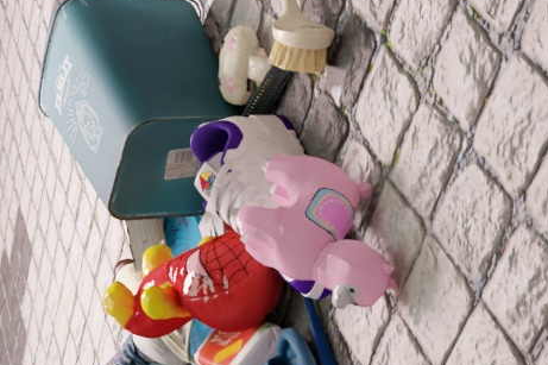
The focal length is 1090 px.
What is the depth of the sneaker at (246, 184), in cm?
108.0
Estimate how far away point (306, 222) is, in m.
0.933
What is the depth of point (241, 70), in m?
1.177
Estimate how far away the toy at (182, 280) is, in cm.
117.1
